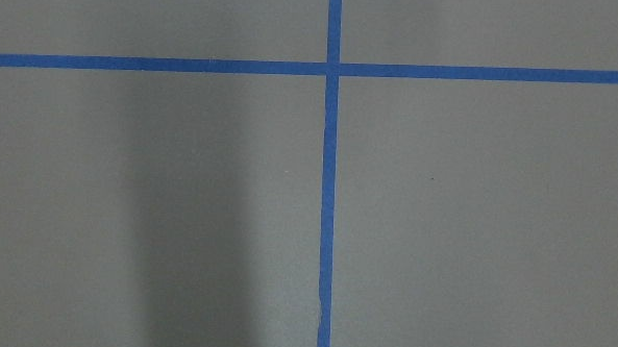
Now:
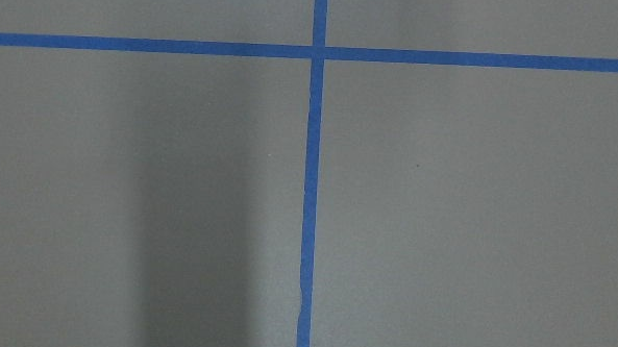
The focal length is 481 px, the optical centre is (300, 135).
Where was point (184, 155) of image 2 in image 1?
[202, 174]
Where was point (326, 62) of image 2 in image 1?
[341, 78]
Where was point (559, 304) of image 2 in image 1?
[567, 307]
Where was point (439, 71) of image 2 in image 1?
[452, 85]
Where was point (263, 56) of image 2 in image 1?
[278, 74]
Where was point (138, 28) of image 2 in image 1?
[151, 48]
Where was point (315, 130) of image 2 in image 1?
[331, 146]
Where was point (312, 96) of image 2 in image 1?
[327, 112]
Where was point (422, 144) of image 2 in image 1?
[436, 157]
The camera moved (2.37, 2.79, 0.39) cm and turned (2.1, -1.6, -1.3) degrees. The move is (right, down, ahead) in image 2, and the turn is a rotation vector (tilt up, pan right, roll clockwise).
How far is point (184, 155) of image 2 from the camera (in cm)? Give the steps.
Match in image 1: (202, 174)
Lens distortion: small
Without the rotation = (202, 174) rotated by (-2.1, 1.6, 1.3) degrees = (215, 189)
Disparity in y = 189 - 155 = 34 px
Pixels from centre = 189 - 135 = 54 px
Depth = (focal length · move down - pixels from centre · move ahead) / disparity = (481 · 2.79 - 54 · 0.39) / 34 = (1341.99 - 21.06) / 34 = 1320.93 / 34 = 38.9 cm
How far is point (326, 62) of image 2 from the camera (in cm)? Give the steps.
Match in image 1: (341, 78)
Lens distortion: small
Without the rotation = (341, 78) rotated by (-2.1, 1.6, 1.3) degrees = (355, 97)
Disparity in y = 97 - 62 = 35 px
Pixels from centre = 97 - 135 = -38 px
Depth = (focal length · move down - pixels from centre · move ahead) / disparity = (481 · 2.79 - (-38) · 0.39) / 35 = (1341.99 - (-14.82)) / 35 = 1356.81 / 35 = 38.8 cm
